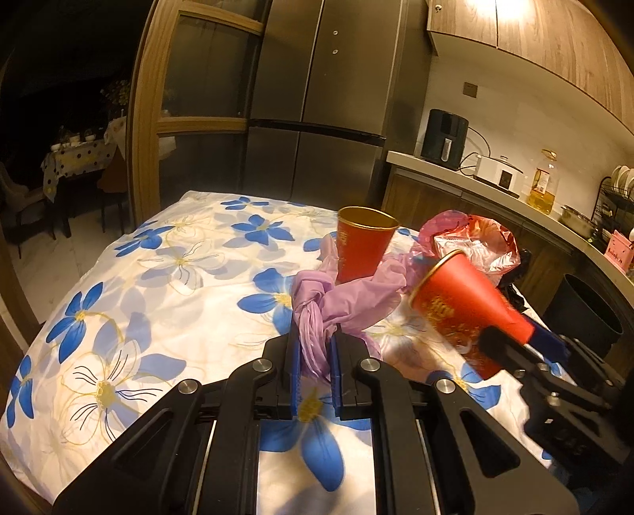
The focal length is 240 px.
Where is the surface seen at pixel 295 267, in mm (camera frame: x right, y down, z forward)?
(-25, 10, 306)

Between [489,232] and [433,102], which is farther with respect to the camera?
[433,102]

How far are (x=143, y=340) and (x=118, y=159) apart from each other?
5.023 ft

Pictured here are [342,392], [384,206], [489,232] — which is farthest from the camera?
[384,206]

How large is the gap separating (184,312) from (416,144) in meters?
1.515

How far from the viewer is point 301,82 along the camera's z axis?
0.861 metres

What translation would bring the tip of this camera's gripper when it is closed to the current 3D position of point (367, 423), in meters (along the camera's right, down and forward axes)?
(0.038, 0.082, 0.012)

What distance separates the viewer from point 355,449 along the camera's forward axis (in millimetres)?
124

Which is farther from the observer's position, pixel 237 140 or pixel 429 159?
pixel 237 140

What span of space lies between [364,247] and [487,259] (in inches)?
5.28

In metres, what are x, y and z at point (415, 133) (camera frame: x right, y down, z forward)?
(0.588, -0.735, 1.209)

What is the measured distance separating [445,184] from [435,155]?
31.2 cm

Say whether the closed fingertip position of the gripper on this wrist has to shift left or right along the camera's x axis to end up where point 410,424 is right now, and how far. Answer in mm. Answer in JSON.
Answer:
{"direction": "right", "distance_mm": 24}

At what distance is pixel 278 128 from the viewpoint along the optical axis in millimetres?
1021

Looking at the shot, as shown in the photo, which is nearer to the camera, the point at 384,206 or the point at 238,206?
the point at 238,206

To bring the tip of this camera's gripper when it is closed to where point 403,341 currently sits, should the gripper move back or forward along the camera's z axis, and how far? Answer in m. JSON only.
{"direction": "forward", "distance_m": 0.096}

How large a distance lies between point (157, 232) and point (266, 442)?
1.077 feet

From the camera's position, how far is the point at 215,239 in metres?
0.329

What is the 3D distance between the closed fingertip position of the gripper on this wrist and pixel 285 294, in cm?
13.0

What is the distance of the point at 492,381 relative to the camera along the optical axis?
185 millimetres

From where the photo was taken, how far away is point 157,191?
2.936 feet

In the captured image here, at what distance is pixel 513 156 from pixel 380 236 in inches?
56.13

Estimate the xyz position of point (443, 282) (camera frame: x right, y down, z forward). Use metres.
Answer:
(0.083, 0.015, 0.142)

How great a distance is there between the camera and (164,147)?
864mm

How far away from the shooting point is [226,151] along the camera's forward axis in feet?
3.902

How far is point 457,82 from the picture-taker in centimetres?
100.0

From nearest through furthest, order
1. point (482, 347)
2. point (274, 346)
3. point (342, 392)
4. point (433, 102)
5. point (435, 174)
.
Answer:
point (342, 392) → point (274, 346) → point (482, 347) → point (435, 174) → point (433, 102)
